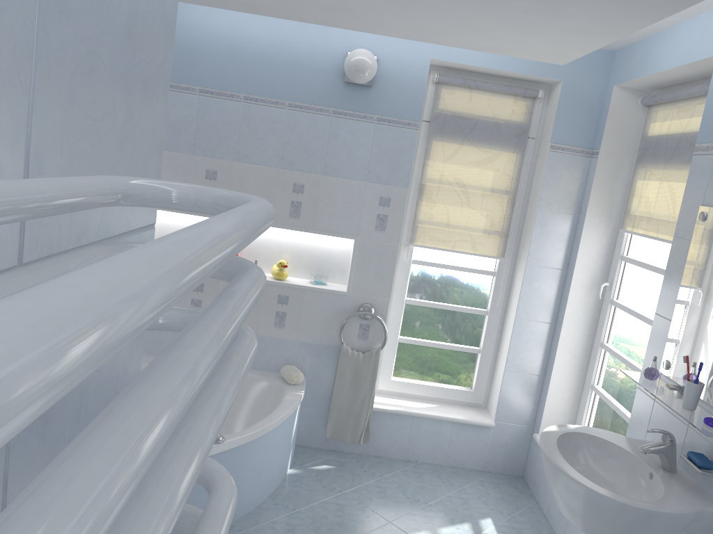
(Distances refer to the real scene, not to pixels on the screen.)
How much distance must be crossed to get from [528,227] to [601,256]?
0.45 meters

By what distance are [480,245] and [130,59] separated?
137 inches

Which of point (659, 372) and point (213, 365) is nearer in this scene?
point (213, 365)

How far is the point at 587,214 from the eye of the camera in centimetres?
352

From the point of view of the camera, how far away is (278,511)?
122 inches

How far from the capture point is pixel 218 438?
9.06 feet

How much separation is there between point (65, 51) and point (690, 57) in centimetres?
290

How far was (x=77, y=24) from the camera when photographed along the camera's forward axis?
0.37 m

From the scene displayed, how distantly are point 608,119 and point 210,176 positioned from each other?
226 cm

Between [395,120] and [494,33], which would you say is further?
[395,120]

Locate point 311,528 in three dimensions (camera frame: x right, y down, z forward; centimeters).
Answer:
(-22, 127, 299)

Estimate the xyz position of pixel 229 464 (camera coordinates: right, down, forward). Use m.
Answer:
(-0.58, 0.91, 2.83)

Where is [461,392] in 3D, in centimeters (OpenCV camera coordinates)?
(68, 81, 398)

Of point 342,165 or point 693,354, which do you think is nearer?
point 693,354

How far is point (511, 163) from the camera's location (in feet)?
12.2

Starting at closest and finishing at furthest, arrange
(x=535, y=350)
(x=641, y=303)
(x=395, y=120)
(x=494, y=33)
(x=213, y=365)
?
(x=213, y=365)
(x=494, y=33)
(x=641, y=303)
(x=395, y=120)
(x=535, y=350)

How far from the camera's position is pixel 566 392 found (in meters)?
3.69

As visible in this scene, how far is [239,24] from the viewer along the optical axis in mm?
3416

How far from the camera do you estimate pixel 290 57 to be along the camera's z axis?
3.45m

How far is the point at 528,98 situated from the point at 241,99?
1.68 meters

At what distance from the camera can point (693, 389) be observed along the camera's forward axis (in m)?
2.08

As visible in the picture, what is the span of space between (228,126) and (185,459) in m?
3.47

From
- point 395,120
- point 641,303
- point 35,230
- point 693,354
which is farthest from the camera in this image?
point 395,120
